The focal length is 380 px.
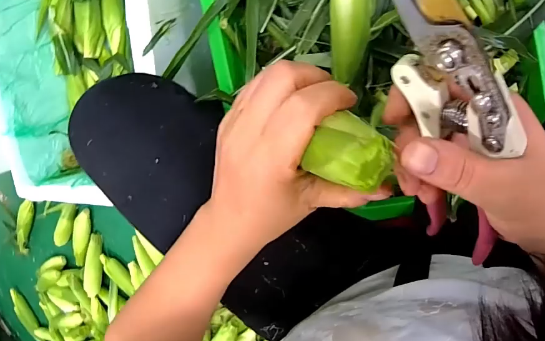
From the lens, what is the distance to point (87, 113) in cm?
35.9

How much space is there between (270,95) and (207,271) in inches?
5.96

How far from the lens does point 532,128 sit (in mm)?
159

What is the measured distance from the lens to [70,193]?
0.665m

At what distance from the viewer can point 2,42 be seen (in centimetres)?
64.8

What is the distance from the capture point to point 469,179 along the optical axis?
159mm

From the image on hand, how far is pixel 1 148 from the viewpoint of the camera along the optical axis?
2.331 feet

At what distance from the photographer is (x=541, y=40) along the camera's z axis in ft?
1.156

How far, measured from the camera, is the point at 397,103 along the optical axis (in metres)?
0.187

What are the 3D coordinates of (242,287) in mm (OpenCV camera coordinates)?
(-31, 128, 405)

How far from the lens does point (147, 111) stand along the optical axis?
1.150ft

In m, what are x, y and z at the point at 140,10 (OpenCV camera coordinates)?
(-0.191, -0.228, 0.497)

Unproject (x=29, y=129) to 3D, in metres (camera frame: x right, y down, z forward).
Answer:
(-0.542, -0.073, 0.735)
